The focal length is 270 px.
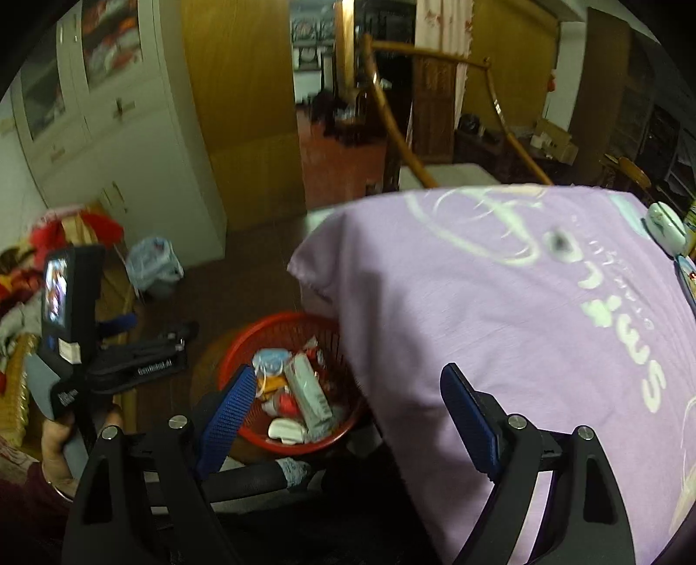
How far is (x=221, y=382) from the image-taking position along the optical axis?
32.0 cm

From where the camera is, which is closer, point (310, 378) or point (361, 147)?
point (310, 378)

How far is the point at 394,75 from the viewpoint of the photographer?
2.652 m

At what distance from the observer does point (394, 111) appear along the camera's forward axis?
2.664m

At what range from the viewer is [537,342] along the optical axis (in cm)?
15.1

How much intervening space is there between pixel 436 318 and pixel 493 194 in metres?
0.193

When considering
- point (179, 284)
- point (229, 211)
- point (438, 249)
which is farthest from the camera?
point (229, 211)

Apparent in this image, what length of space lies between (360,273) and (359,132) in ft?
10.478

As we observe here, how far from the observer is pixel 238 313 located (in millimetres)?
1050

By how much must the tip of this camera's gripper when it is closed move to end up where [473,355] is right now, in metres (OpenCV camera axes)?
(0.072, -0.001, 0.015)

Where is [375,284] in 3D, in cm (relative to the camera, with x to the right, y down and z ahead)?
(1.8, -0.7, 18.8)

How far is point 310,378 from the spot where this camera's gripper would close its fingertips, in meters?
0.241

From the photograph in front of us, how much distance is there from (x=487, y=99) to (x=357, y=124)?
1.686m

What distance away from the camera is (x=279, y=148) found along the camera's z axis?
4.236 feet

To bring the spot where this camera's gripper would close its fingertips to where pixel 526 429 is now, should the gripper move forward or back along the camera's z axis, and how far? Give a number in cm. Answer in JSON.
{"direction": "back", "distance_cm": 6.5}

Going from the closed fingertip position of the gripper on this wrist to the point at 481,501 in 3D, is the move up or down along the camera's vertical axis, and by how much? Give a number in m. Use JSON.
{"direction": "down", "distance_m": 0.073}

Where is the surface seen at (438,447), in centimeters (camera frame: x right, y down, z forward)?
(4.8, 8.4, 12.3)

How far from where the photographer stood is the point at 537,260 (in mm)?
203

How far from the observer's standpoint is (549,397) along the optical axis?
0.126 metres

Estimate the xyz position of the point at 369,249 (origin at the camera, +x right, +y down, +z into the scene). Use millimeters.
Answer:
(15, -35, 203)

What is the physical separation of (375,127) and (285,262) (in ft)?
8.129

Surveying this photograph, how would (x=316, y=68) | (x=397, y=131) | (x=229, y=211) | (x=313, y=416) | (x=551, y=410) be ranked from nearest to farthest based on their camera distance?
(x=551, y=410), (x=313, y=416), (x=397, y=131), (x=229, y=211), (x=316, y=68)

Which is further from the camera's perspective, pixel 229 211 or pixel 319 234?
pixel 229 211

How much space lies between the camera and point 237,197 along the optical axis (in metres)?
1.408

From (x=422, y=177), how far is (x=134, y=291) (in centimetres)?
132.0

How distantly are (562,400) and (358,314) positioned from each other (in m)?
0.166
